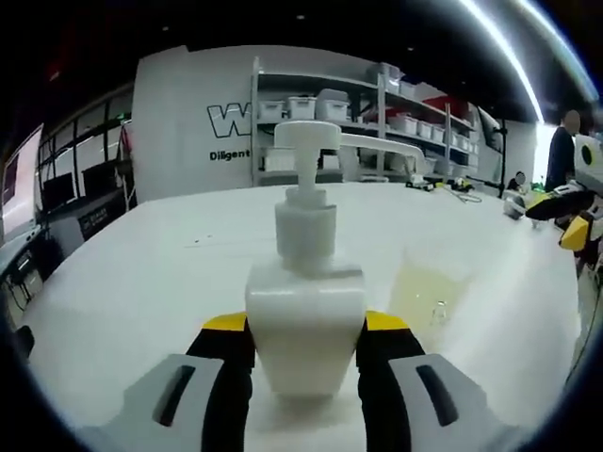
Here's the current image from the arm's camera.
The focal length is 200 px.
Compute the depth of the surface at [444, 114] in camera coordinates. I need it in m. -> 2.368m from the camera.
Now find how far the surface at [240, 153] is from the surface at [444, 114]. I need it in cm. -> The distance is about 334.6cm.
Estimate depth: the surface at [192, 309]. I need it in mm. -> The depth is 214mm.
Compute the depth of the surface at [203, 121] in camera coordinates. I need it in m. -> Somewhere near 2.113m.
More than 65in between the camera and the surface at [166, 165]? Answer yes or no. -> Yes
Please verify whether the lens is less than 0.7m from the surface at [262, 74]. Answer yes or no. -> No
